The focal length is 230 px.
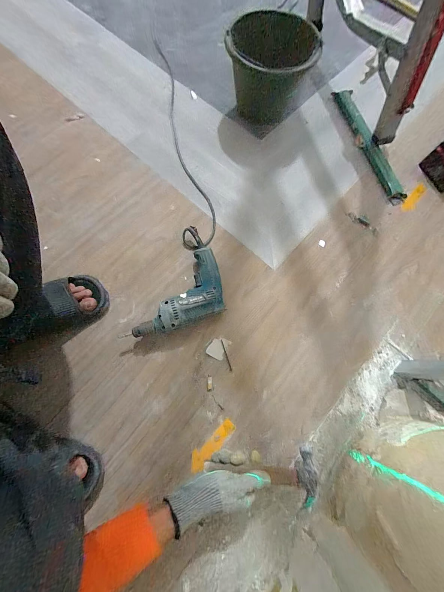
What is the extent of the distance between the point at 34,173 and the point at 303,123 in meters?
0.834

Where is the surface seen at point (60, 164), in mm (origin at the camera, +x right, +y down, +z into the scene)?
(-480, -390, 684)

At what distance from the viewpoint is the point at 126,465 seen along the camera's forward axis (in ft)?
1.569

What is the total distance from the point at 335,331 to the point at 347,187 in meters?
0.432

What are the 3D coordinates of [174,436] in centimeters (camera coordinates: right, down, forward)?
(-10.1, 30.2, 49.6)

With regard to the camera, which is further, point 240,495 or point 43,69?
point 43,69

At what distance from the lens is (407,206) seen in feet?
2.217

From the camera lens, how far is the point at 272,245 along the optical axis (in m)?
0.619

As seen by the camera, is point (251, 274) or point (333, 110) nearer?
point (251, 274)

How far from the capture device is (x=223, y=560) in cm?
43.8

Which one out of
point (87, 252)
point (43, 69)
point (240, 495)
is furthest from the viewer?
point (43, 69)

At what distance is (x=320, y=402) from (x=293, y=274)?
0.306 m

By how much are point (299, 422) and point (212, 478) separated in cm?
22.5

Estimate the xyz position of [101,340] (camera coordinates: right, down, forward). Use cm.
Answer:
(-28.2, 10.3, 53.8)

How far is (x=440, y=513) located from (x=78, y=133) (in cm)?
112.5

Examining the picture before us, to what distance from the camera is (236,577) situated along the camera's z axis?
0.433 metres

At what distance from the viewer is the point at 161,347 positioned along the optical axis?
1.778ft

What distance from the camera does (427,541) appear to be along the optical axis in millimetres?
275

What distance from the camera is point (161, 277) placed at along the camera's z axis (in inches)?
23.35

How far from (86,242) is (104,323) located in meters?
0.225

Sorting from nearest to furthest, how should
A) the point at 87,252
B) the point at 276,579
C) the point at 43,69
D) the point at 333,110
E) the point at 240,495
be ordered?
1. the point at 240,495
2. the point at 276,579
3. the point at 87,252
4. the point at 333,110
5. the point at 43,69

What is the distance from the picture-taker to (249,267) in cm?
59.9

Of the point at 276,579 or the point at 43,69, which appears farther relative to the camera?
the point at 43,69
